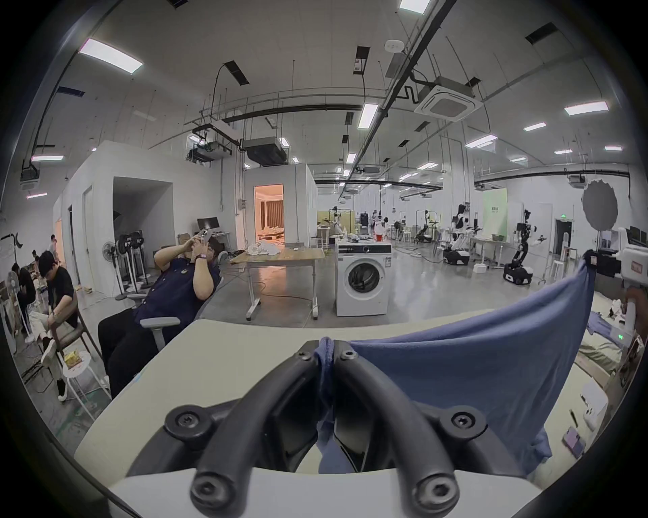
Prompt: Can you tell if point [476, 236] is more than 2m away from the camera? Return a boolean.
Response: True

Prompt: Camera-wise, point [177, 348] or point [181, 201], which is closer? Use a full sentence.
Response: Of point [177, 348] and point [181, 201], the shallower in depth is point [177, 348].

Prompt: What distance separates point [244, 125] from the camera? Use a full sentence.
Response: Seen from the camera, point [244, 125] lies at a depth of 5.05m.

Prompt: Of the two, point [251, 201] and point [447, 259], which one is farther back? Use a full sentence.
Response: As for point [251, 201] and point [447, 259], the farther away is point [251, 201].

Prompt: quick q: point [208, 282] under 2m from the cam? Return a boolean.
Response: True

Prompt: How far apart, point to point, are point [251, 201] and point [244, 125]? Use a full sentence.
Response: In the real scene, point [251, 201] and point [244, 125] are separated by 2.84m, point to point.

